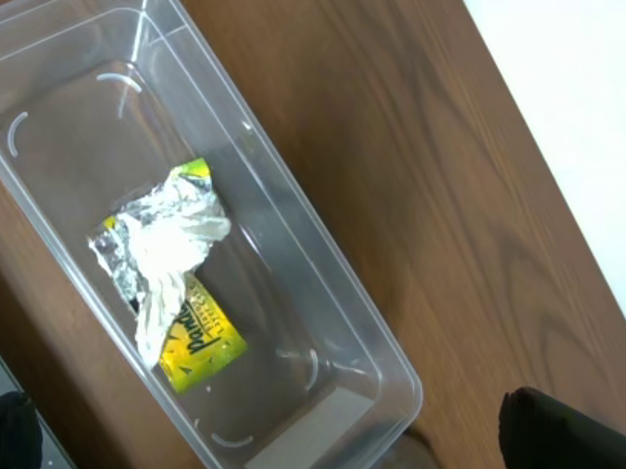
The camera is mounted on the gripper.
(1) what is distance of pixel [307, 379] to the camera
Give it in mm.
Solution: Its depth is about 389 mm.
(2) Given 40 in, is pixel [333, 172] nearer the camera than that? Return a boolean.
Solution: true
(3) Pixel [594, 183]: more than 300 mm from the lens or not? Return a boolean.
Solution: true
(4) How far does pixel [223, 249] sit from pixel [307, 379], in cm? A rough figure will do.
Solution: Roughly 12 cm.
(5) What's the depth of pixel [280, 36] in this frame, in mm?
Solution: It's 416 mm away.
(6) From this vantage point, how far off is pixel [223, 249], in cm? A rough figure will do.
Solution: The camera is 37 cm from pixel [223, 249].
